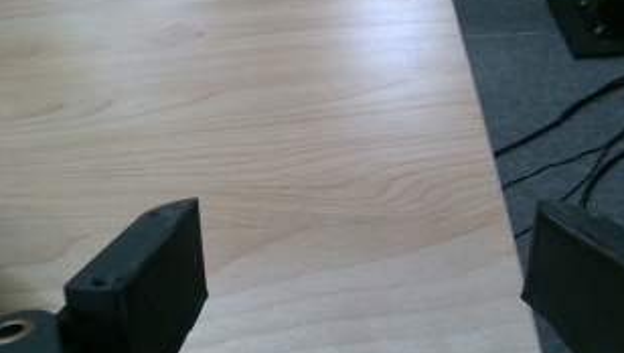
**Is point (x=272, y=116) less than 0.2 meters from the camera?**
No

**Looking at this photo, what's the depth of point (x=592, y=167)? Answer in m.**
0.984

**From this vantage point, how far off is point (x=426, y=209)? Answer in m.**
0.197

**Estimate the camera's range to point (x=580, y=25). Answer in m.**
1.250

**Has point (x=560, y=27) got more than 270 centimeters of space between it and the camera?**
No

